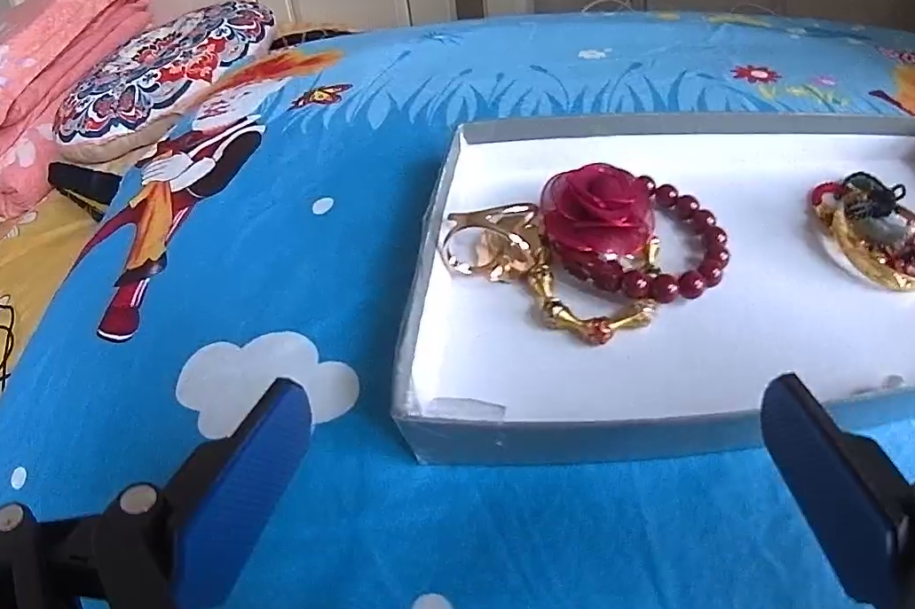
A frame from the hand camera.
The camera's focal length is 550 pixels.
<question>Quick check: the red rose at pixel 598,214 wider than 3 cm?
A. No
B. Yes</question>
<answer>B</answer>
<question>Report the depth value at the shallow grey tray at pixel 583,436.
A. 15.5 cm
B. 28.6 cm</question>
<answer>A</answer>
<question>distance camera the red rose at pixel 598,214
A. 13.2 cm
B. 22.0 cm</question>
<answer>B</answer>
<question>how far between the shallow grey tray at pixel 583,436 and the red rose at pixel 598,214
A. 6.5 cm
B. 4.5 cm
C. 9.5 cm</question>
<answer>C</answer>
